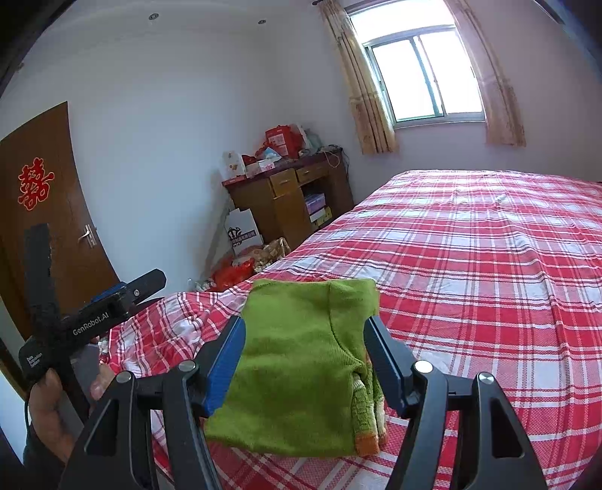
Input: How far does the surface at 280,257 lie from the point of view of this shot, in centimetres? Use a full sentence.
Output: Measured from the camera, the surface at 280,257 is 172.6 cm away.
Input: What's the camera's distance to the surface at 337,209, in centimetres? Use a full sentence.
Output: From the viewpoint of this photo, the surface at 337,209 is 232.0 cm away.
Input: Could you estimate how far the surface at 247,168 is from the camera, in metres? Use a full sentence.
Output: Looking through the camera, the surface at 247,168 is about 1.819 m away.
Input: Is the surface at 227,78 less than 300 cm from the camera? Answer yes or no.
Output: Yes
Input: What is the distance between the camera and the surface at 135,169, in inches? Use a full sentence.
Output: The surface at 135,169 has a depth from the camera of 51.4 in.
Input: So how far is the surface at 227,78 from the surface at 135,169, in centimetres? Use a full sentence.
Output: Going straight from the surface at 227,78 to the surface at 135,169 covers 132.1 cm.
